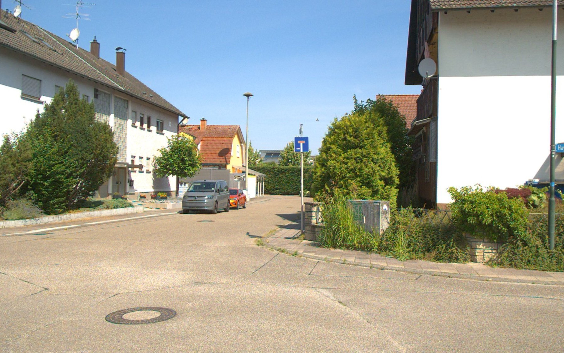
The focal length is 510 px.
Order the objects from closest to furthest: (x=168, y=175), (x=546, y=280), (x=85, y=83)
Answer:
(x=546, y=280)
(x=85, y=83)
(x=168, y=175)

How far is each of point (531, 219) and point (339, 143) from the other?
8444 millimetres

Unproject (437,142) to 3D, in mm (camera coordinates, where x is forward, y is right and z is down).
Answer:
(17042, 5241, -1079)

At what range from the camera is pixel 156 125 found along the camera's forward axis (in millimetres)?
37036

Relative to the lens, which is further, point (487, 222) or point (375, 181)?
point (375, 181)

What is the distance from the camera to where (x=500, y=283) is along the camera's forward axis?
26.6 ft

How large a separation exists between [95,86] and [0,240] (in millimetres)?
16198

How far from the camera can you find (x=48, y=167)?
18995 millimetres

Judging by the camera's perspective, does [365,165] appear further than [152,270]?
Yes

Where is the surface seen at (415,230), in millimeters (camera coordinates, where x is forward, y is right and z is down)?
(11032, 2910, 1118)

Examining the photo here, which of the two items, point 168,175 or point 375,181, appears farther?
point 168,175

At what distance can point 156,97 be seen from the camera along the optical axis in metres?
40.9

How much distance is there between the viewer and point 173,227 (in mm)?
18272

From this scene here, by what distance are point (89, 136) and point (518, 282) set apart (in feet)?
57.6

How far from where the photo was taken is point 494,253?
9.75m

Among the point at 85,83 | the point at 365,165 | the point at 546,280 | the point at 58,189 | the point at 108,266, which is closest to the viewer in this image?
the point at 546,280

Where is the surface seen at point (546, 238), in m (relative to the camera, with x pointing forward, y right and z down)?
(9.51, 4.99, 1.12)

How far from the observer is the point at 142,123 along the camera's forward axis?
3500 centimetres

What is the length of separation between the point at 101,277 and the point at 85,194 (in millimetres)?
16474

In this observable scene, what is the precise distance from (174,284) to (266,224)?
44.7ft

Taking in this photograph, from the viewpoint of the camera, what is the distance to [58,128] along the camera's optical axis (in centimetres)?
2070

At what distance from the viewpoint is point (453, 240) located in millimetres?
9989

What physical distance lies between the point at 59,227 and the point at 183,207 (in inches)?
440
